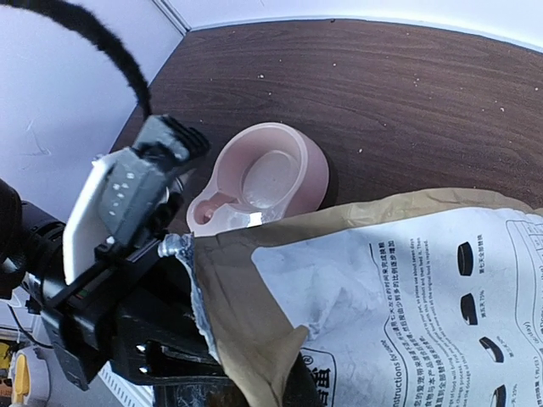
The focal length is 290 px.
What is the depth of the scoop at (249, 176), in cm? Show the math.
Actual size ≈ 16.6 cm
Edge pixels: (205, 188), (325, 157)
Size in pixels = √((325 − 205)² + (188 − 157)²) = 124 px
Distance = focal length × actual size ÷ size in pixels = 290 × 16.6 ÷ 124 = 38.8 cm
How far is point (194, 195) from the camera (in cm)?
46.2
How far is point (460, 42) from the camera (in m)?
0.365
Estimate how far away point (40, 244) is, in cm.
13.0
